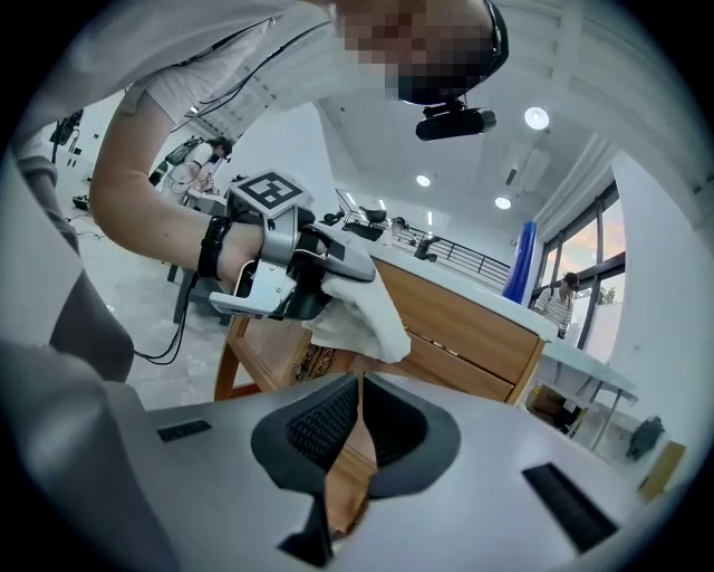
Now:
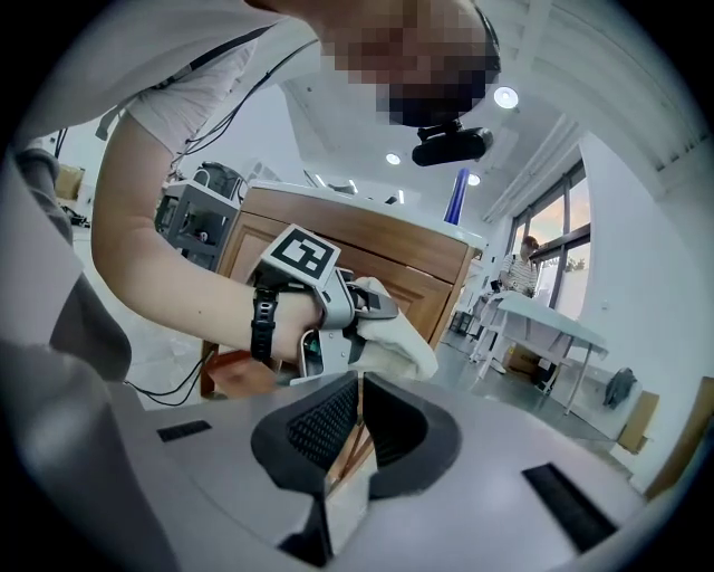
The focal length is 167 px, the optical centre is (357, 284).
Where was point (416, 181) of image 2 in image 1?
[446, 202]
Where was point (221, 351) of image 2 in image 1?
[238, 383]
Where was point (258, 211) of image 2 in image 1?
hidden
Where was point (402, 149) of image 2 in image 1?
[432, 170]
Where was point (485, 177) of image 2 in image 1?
[517, 200]
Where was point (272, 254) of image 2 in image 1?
moved
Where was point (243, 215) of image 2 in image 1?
hidden
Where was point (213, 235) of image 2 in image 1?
hidden
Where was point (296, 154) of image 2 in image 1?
[328, 172]
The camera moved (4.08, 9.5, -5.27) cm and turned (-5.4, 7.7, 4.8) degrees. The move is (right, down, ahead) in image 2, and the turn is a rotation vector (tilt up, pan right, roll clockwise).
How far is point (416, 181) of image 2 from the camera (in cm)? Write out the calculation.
Same point in image 1: (446, 202)
Lens distortion: too large to triangulate
Depth by eye ≈ 443.3 cm
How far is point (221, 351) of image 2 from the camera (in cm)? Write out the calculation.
Same point in image 1: (238, 383)
Lens distortion: too large to triangulate
Depth by eye ≈ 47.2 cm
